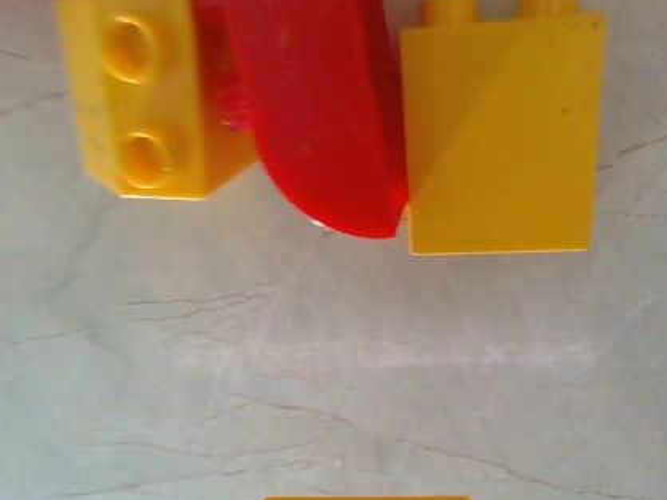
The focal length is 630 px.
Operator: Verify: width of the plain yellow block at pixel (501, 96) > 6 cm? Return a boolean.
Robot: False
